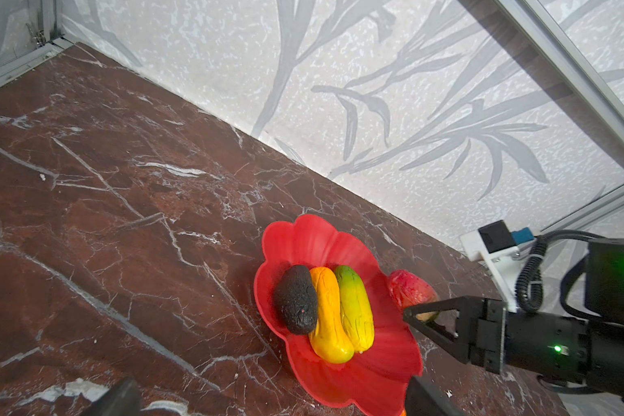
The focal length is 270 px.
the shallow red scalloped plastic dish near x=369, y=382 lateral position vs fingertips (cm; positive means right): 12.0
fingertip plane to the shallow red scalloped plastic dish near x=369, y=382 (cm): 15.8
